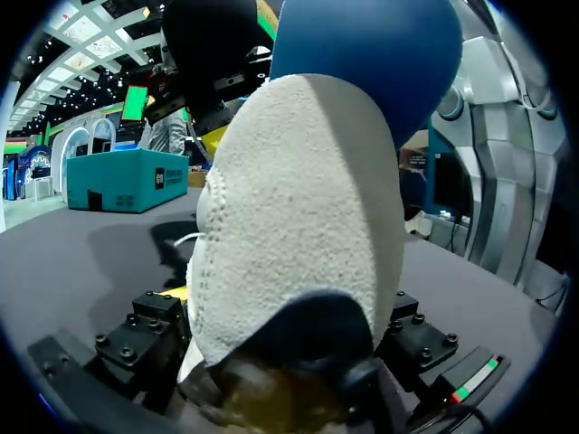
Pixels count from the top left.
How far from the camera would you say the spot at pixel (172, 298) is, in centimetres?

About 6.7 cm.

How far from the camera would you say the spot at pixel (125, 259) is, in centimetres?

About 15.3 cm.

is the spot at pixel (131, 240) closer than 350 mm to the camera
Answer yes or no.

Yes.

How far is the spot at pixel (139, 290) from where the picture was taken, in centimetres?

About 11.7 cm.

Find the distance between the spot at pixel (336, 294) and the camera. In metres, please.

About 0.043 m.

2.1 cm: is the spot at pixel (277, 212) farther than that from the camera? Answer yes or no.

Yes.

